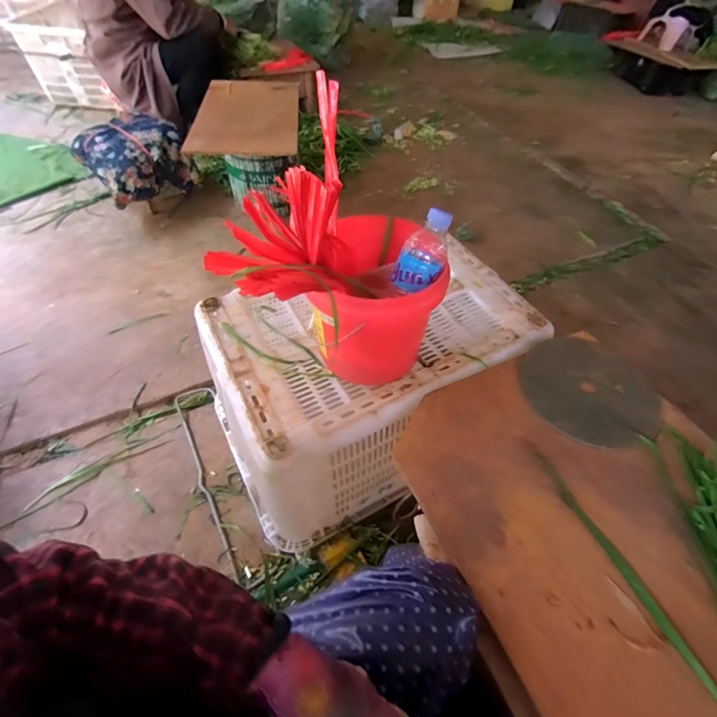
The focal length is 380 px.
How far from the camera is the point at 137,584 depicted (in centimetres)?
29.3

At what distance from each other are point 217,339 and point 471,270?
52.2 centimetres

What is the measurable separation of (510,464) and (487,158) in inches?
72.98

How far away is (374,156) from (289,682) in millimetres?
2014

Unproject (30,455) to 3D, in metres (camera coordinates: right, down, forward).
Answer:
(-0.781, 0.231, 0.909)

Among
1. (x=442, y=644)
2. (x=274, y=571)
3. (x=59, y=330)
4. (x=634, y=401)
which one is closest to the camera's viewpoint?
(x=442, y=644)

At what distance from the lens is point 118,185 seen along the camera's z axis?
52.24 inches

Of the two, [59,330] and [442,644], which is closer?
[442,644]

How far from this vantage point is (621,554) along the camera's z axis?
46.5cm

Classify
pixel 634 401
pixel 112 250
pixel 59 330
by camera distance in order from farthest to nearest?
pixel 112 250 → pixel 59 330 → pixel 634 401

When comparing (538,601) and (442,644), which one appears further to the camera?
(538,601)

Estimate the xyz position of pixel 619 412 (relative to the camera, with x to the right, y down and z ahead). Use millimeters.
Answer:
(401, 83, 586)

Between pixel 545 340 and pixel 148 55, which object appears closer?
pixel 545 340

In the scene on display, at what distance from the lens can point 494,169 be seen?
6.061 ft

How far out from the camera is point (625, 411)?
589 mm

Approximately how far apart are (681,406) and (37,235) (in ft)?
7.224

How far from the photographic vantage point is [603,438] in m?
0.558

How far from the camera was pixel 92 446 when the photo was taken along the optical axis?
92.3cm

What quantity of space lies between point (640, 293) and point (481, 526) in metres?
1.282

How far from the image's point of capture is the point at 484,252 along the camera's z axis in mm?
1430

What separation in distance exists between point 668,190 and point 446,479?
6.718ft

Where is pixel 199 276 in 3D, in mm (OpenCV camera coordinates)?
(-535, -277, 1287)

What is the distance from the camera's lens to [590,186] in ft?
5.895
